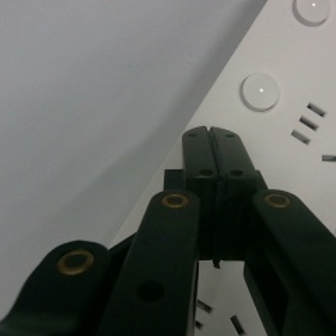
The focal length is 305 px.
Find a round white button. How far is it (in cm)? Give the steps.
Pixel: (258, 91)
Opposite edges: (240, 92), (279, 92)
Apparent size = 279 - 240 = 39 px
Real size ≈ 1.6 cm
Distance = focal length · real size / apparent size = 305 · 1.6 / 39 = 12.5 cm
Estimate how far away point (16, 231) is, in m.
0.135
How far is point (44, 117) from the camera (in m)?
0.142
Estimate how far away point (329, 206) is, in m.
0.115
